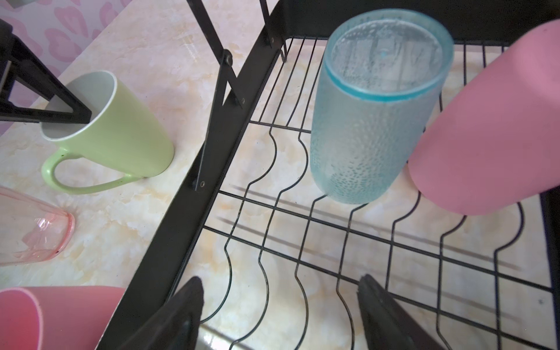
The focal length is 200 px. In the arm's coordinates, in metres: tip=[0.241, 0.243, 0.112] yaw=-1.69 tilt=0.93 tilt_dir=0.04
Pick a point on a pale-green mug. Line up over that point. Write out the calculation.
Pale-green mug: at (123, 140)
Going straight down, the gripper lands at: (298, 282)
Error right in the picture ≈ -0.168 m
Error up in the picture ≈ 0.125 m
Picture right, in the arm's axes = (cos(yaw), sin(yaw)) = (cos(-1.69), sin(-1.69)) = (-0.119, -0.993)
Picture up, in the arm's axes = (-sin(yaw), cos(yaw)) = (0.993, -0.119)
Move = error right * picture right + error up * picture up = -0.168 * (-0.119, -0.993) + 0.125 * (0.993, -0.119) = (0.144, 0.152) m
Target = tip + move = (0.241, 0.243) + (0.144, 0.152) = (0.385, 0.395) m
Distance to move = sqrt(0.144^2 + 0.152^2) = 0.209 m
Lined up already (within 0.02 m)? 0.209 >= 0.02, so no
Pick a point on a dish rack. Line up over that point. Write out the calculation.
Dish rack: at (296, 19)
Going straight down, the gripper lands at: (298, 282)
Error right in the picture ≈ 0.018 m
Error up in the picture ≈ 0.302 m
Picture right, in the arm's axes = (cos(yaw), sin(yaw)) = (cos(-1.69), sin(-1.69)) = (-0.119, -0.993)
Picture up, in the arm's axes = (-sin(yaw), cos(yaw)) = (0.993, -0.119)
Move = error right * picture right + error up * picture up = 0.018 * (-0.119, -0.993) + 0.302 * (0.993, -0.119) = (0.298, -0.054) m
Target = tip + move = (0.241, 0.243) + (0.298, -0.054) = (0.539, 0.189) m
Distance to move = sqrt(0.298^2 + (-0.054)^2) = 0.303 m
Lined up already (within 0.02 m)? 0.303 >= 0.02, so no
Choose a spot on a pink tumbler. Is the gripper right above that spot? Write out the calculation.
Pink tumbler: at (485, 159)
Going straight down, the gripper lands at: (298, 282)
Error right in the picture ≈ 0.122 m
Error up in the picture ≈ 0.062 m
Picture right, in the arm's axes = (cos(yaw), sin(yaw)) = (cos(-1.69), sin(-1.69)) = (-0.119, -0.993)
Picture up, in the arm's axes = (-sin(yaw), cos(yaw)) = (0.993, -0.119)
Move = error right * picture right + error up * picture up = 0.122 * (-0.119, -0.993) + 0.062 * (0.993, -0.119) = (0.047, -0.129) m
Target = tip + move = (0.241, 0.243) + (0.047, -0.129) = (0.288, 0.114) m
Distance to move = sqrt(0.047^2 + (-0.129)^2) = 0.137 m
Lined up (within 0.02 m)? 0.137 >= 0.02, so no
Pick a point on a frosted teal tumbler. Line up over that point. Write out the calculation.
Frosted teal tumbler: at (388, 60)
Going straight down, the gripper lands at: (298, 282)
Error right in the picture ≈ 0.061 m
Error up in the picture ≈ 0.092 m
Picture right, in the arm's axes = (cos(yaw), sin(yaw)) = (cos(-1.69), sin(-1.69)) = (-0.119, -0.993)
Picture up, in the arm's axes = (-sin(yaw), cos(yaw)) = (0.993, -0.119)
Move = error right * picture right + error up * picture up = 0.061 * (-0.119, -0.993) + 0.092 * (0.993, -0.119) = (0.084, -0.072) m
Target = tip + move = (0.241, 0.243) + (0.084, -0.072) = (0.325, 0.171) m
Distance to move = sqrt(0.084^2 + (-0.072)^2) = 0.111 m
Lined up already (within 0.02 m)? 0.111 >= 0.02, so no
